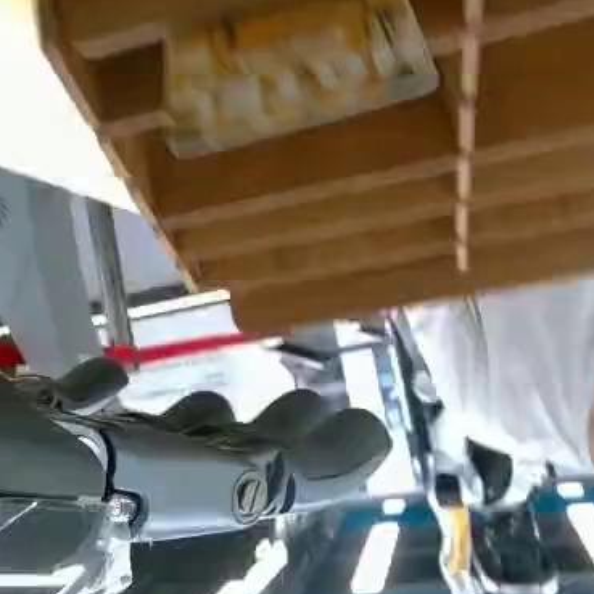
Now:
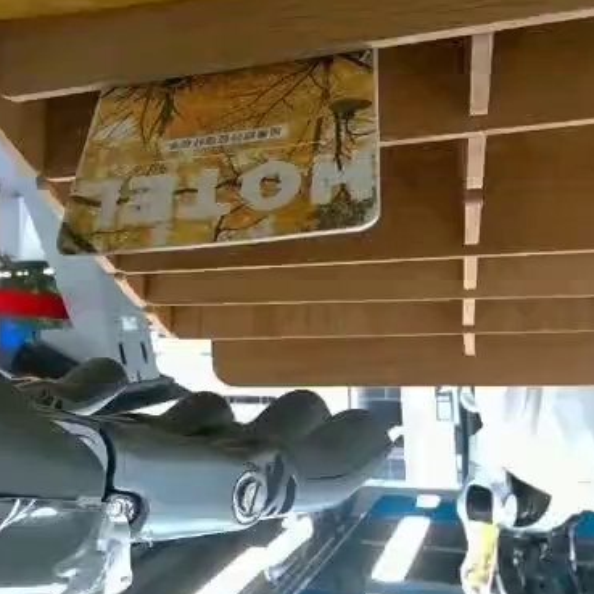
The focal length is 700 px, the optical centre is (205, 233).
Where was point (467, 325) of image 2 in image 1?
[461, 239]
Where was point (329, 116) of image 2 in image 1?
[374, 21]
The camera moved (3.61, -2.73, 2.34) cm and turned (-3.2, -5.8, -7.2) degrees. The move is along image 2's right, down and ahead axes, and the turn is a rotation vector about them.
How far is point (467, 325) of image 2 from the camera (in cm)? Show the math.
Same point in image 1: (461, 239)
Lens distortion: small
With the camera's turn undone = (461, 239) rotated by (3.2, 5.8, 7.2) degrees = (544, 237)
Parallax in y = 237 - 325 = -88 px
Pixels from centre = 237 - 233 = 4 px
Depth = (focal length * move down - pixels from centre * move ahead) / parallax = (700 * (-2.73) - 4 * 2.34) / (-88) = (-1911 - 9.36) / (-88) = -1920.36 / (-88) = 21.8 cm
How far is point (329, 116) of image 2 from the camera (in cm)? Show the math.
Same point in image 1: (374, 21)
Lens distortion: small
With the camera's turn undone = (374, 21) rotated by (3.2, 5.8, 7.2) degrees = (484, -1)
Parallax in x = 484 - 329 = 155 px
Pixels from centre = 484 - 205 = 279 px
Depth = (focal length * move right - pixels from centre * move ahead) / parallax = (700 * 3.61 - 279 * 2.34) / 155 = (2527 - 652.86) / 155 = 1874.14 / 155 = 12.1 cm
